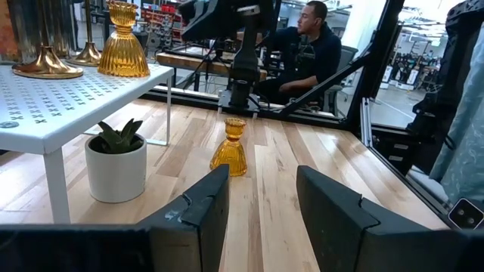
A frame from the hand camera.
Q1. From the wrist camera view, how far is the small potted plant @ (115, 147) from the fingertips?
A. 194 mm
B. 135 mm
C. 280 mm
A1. C.

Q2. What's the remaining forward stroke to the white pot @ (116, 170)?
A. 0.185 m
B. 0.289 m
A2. A.

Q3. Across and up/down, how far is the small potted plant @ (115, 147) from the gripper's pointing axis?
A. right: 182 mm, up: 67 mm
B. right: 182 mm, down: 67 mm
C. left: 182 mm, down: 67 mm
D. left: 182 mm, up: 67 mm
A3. C.

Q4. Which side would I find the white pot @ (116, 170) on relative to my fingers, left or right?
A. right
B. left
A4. B.

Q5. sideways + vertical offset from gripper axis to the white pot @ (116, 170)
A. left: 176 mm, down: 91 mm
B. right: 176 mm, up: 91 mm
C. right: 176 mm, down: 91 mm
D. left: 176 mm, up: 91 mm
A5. A.

